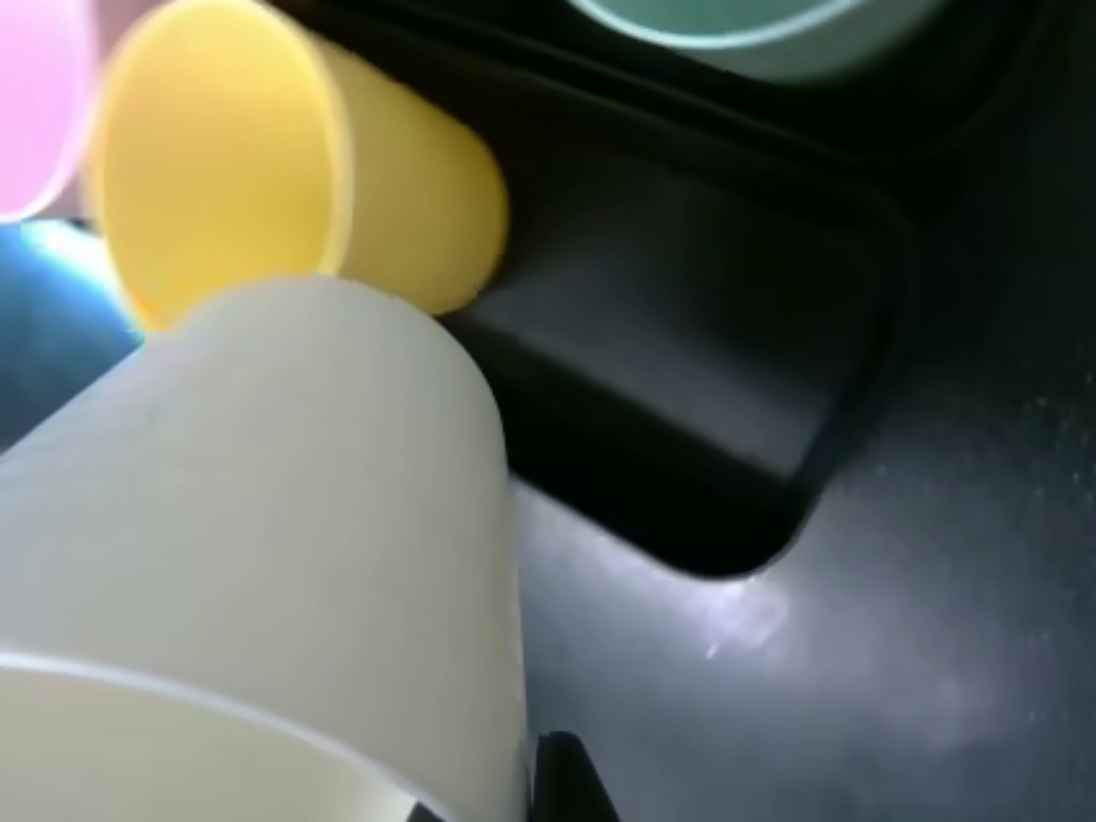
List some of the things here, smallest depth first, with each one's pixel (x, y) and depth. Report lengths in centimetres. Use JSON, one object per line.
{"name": "black plastic tray", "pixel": [913, 105], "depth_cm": 18.6}
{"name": "yellow cup", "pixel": [234, 143], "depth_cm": 19.7}
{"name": "black plastic tray", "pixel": [677, 330], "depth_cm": 22.0}

